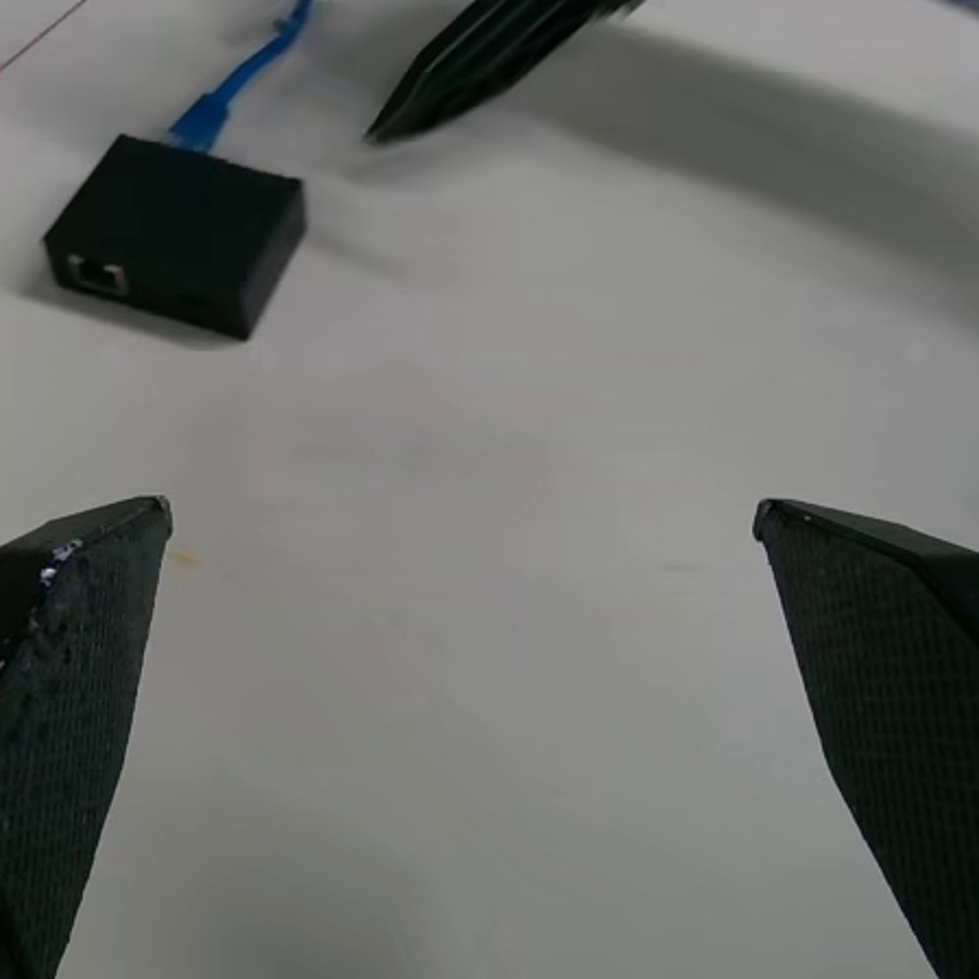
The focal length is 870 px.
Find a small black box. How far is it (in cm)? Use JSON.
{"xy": [184, 236], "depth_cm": 22.0}
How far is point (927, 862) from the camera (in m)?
0.070
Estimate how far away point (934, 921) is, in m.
0.069
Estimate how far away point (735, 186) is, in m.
0.262
